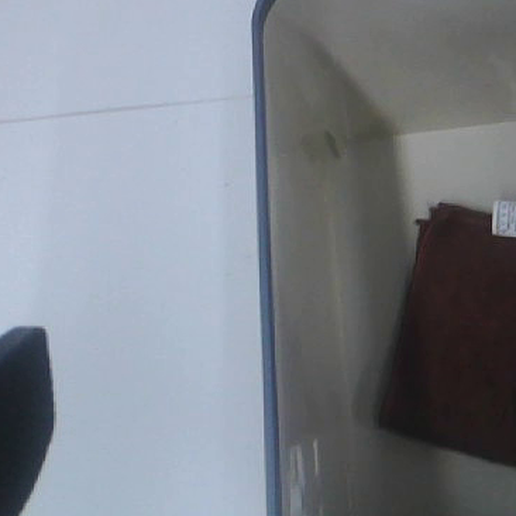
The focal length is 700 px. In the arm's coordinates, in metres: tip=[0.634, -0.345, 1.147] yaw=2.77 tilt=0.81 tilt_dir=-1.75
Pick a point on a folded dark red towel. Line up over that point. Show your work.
Folded dark red towel: at (505, 326)
Spot straight below the gripper: (380, 475)
Gap right in the image ~ 0.093 m
Gap up in the image ~ 0.094 m
Image right, in the arm's axes = (cos(yaw), sin(yaw)) = (cos(2.77), sin(2.77)) = (-0.932, 0.363)
Image up, in the arm's axes = (-sin(yaw), cos(yaw)) = (-0.363, -0.932)
Move = gap right * image right + gap up * image up = 0.093 * (-0.932, 0.363) + 0.094 * (-0.363, -0.932) = (-0.121, -0.054) m
Goal = tip + move = (0.634, -0.345) + (-0.121, -0.054) = (0.513, -0.399) m
Distance to move = sqrt((-0.121)**2 + (-0.054)**2) = 0.133 m
Lined up to begin with (within 0.02 m)? 0.133 >= 0.02, so no
